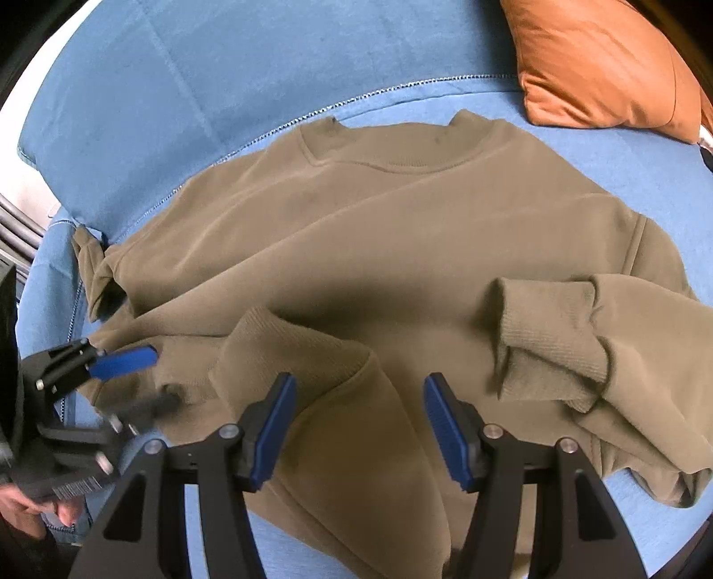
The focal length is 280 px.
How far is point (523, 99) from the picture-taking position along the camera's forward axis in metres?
0.202

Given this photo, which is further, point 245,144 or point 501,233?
point 245,144

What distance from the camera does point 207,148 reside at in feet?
0.991

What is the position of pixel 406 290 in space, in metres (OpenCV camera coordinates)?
(0.025, -0.006, 0.136)

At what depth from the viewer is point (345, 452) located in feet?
0.362

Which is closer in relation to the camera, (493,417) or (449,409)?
(449,409)

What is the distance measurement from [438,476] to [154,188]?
50.9cm

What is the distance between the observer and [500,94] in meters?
0.212

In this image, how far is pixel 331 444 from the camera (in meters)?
0.113

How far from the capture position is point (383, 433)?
114 millimetres

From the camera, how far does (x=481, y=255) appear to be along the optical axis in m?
0.130

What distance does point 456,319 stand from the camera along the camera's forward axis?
135 mm

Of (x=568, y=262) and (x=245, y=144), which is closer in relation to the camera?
(x=568, y=262)

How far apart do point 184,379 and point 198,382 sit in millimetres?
13

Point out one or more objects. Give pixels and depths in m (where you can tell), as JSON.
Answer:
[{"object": "sleeve", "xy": [303, 356], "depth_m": 0.122}, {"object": "olive sweatshirt", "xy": [379, 250]}, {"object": "blue sofa", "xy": [178, 89]}, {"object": "orange cushion", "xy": [602, 67]}]

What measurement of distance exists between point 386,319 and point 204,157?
36.7 cm

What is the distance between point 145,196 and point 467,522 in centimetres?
55.9

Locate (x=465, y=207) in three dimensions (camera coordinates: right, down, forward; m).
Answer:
(0.063, -0.055, 0.141)
